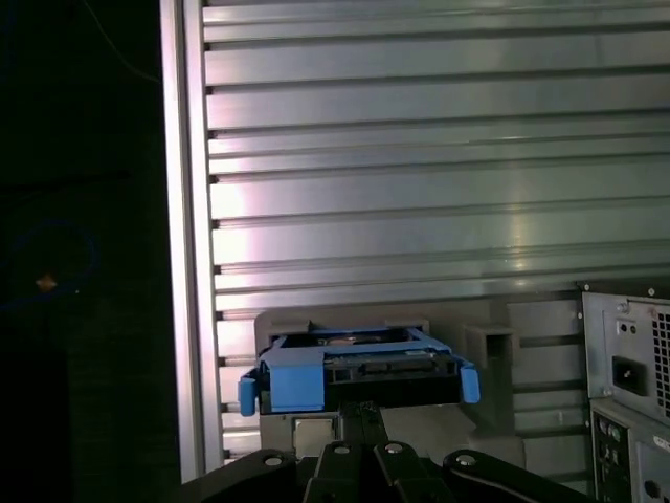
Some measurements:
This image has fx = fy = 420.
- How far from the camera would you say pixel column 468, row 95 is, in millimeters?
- 367 millimeters
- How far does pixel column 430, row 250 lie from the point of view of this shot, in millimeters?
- 362 millimeters
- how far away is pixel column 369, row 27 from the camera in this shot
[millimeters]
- 366 millimeters
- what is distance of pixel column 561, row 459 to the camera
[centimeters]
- 35.8 centimeters
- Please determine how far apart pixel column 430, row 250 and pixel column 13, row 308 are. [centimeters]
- 126.4 centimeters
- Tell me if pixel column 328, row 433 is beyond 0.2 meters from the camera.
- Yep
